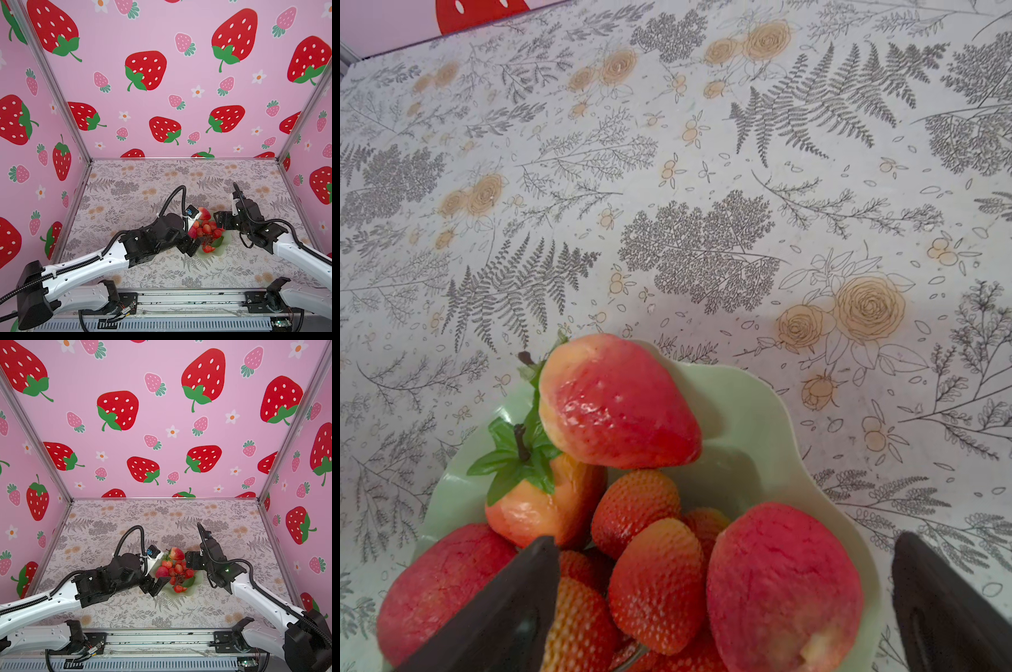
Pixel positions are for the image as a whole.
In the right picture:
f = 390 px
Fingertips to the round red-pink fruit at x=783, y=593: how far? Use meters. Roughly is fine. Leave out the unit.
0.05
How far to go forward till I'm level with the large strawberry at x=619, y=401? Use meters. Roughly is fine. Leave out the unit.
0.07
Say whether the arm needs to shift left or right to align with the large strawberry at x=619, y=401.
left
